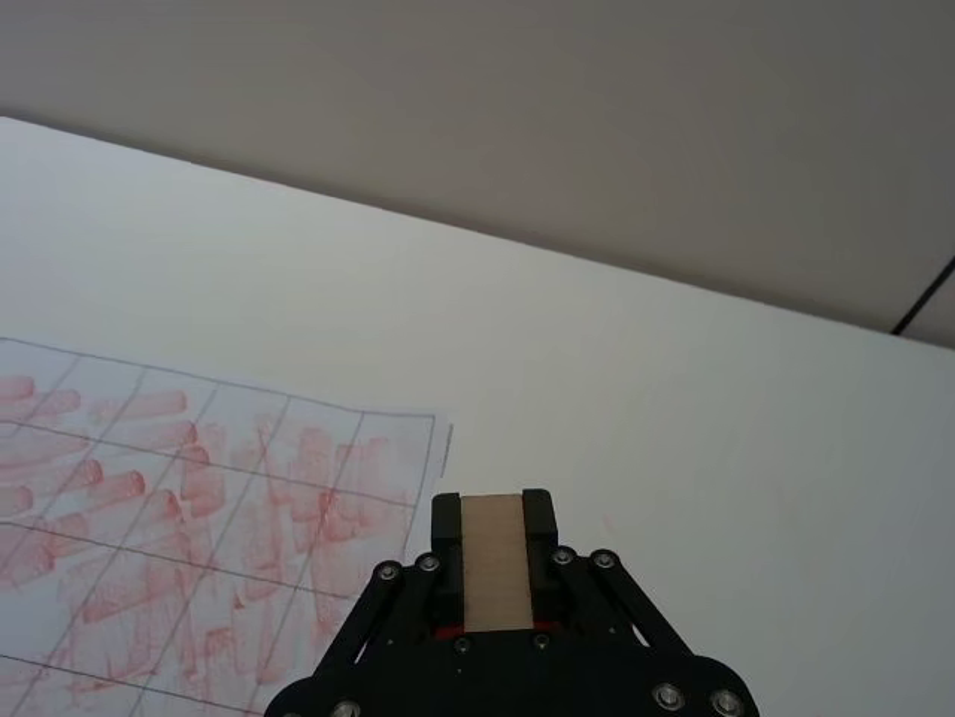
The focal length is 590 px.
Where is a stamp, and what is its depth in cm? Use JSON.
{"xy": [494, 560], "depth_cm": 15.0}
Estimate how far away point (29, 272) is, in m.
0.290
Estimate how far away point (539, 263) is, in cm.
32.0
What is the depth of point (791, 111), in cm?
24.9
